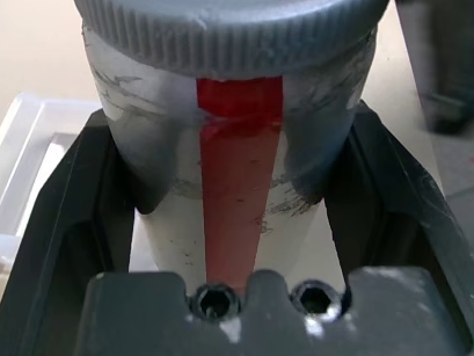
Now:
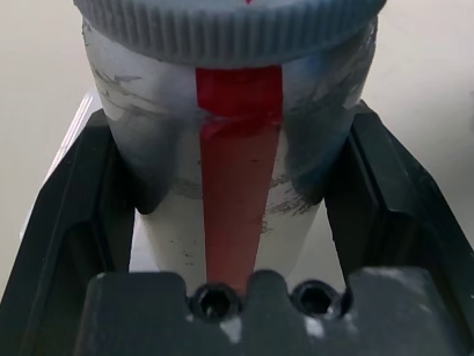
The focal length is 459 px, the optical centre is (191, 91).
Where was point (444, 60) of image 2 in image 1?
[383, 51]
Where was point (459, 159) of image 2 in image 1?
hidden
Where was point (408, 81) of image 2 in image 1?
hidden
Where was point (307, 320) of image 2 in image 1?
on the gripper
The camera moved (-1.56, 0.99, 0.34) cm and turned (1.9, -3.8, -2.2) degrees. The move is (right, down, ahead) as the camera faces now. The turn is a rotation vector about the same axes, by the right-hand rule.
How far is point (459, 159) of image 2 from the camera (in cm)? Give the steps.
In image 1: hidden, so can't triangulate
Depth ≈ 27.6 cm
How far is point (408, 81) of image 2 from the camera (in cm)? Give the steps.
In image 1: hidden, so can't triangulate
Depth ≈ 32.3 cm
